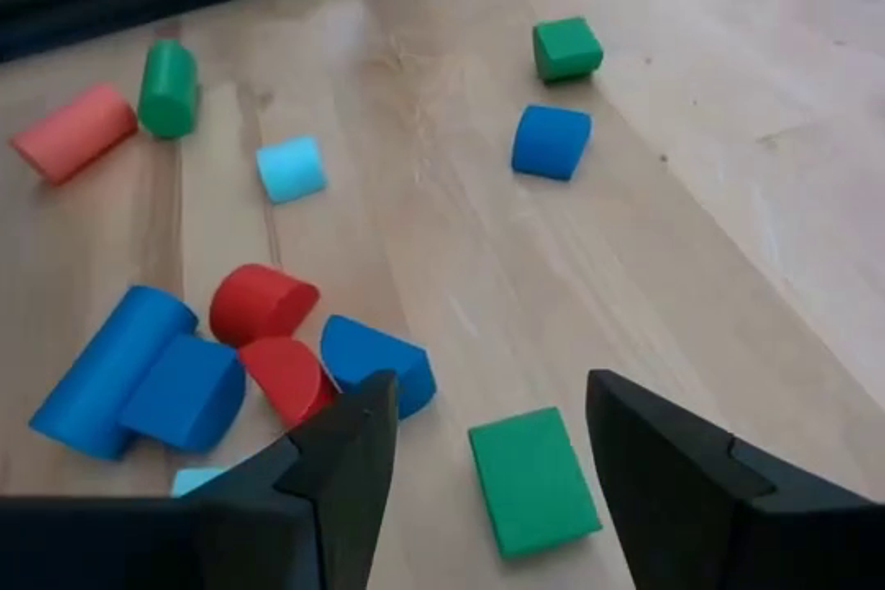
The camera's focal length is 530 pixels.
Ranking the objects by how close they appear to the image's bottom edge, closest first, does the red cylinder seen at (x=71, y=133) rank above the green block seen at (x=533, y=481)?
No.

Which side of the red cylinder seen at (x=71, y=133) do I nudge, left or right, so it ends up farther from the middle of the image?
Right.

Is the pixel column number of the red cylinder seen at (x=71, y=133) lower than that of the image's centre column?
Yes.

